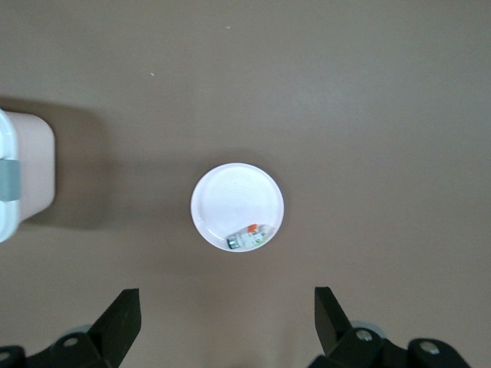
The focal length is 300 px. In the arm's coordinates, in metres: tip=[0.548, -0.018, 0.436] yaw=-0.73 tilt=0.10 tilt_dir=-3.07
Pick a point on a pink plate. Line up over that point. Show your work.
Pink plate: pixel (229, 195)
Going straight down, the gripper lands at: (253, 175)
Error right in the picture ≈ -0.049 m
Error up in the picture ≈ -0.041 m
Picture right, in the arm's axes = (cos(yaw), sin(yaw)) = (cos(-0.73), sin(-0.73)) = (0.745, -0.667)
Picture up, in the arm's axes = (-sin(yaw), cos(yaw)) = (0.667, 0.745)
Move = error right * picture right + error up * picture up = -0.049 * (0.745, -0.667) + (-0.041) * (0.667, 0.745) = (-0.064, 0.002) m
Target = tip + move = (0.548, -0.018) + (-0.064, 0.002) = (0.484, -0.016) m
Distance to move = sqrt((-0.064)^2 + 0.002^2) = 0.064 m
Lined up to begin with (within 0.02 m)? 0.064 >= 0.02, so no
